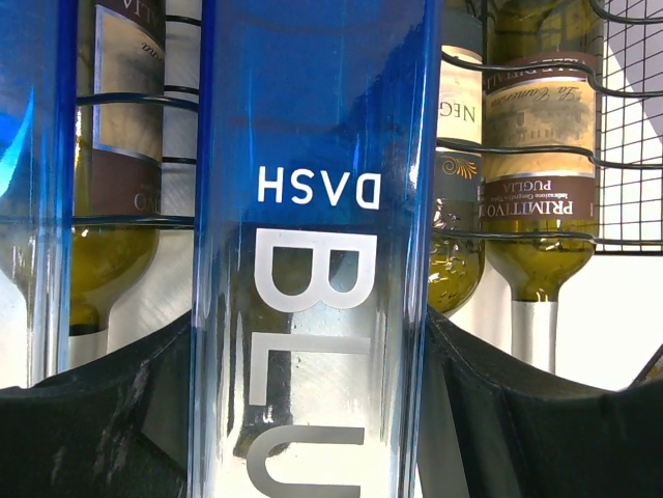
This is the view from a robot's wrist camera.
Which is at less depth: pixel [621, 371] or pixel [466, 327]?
pixel [466, 327]
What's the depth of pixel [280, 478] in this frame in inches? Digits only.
3.9
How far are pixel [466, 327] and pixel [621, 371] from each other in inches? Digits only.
7.1
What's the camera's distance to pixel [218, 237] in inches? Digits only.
3.9
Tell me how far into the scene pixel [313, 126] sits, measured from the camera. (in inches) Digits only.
3.8
